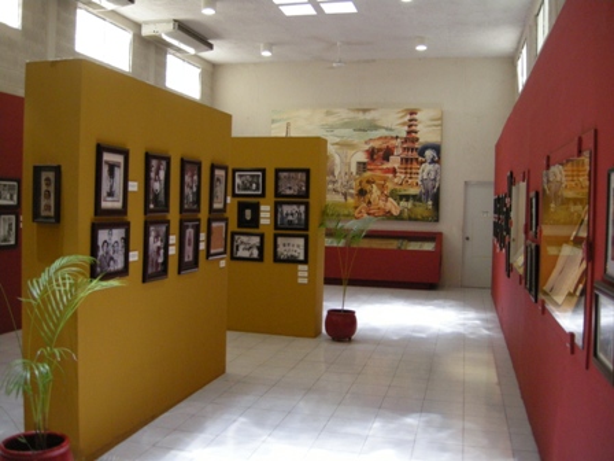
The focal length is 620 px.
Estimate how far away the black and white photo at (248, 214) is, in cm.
755.2
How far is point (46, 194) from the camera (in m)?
3.685
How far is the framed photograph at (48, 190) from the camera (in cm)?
370.5
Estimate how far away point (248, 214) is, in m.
7.538
